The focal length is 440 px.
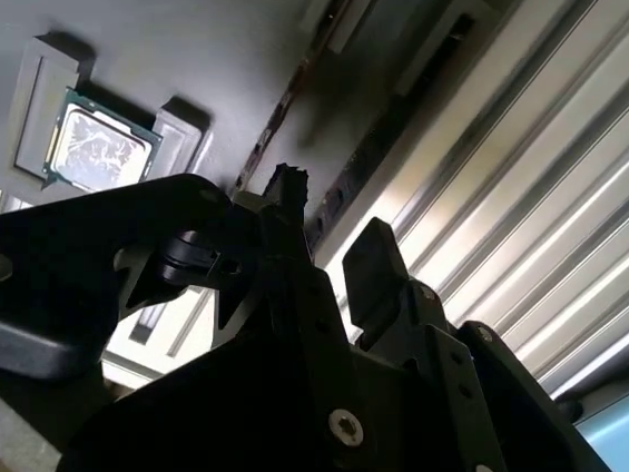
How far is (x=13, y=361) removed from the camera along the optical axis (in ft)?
0.201

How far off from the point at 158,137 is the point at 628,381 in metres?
0.260

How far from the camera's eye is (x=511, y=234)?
0.201 m

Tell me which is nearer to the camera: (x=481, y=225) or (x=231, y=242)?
(x=231, y=242)

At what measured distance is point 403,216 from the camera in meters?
0.198

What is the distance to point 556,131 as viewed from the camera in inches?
6.98

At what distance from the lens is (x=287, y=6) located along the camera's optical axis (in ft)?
0.495

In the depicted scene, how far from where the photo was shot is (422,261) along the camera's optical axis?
0.685ft

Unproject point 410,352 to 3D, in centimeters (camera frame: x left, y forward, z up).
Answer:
(-2.1, 9.7, -2.6)

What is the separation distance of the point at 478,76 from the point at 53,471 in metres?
0.174

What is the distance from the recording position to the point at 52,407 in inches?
2.38

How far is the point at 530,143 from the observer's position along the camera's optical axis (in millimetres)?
180

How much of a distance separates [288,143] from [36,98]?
9.4 centimetres

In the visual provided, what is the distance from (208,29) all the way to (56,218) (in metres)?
0.103

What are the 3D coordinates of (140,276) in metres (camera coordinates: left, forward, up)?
(0.037, 0.092, -0.009)

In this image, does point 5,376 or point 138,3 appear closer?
point 5,376

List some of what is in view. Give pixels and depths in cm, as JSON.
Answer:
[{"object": "ram", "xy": [283, 107], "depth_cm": 16.7}]

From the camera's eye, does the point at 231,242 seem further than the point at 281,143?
No
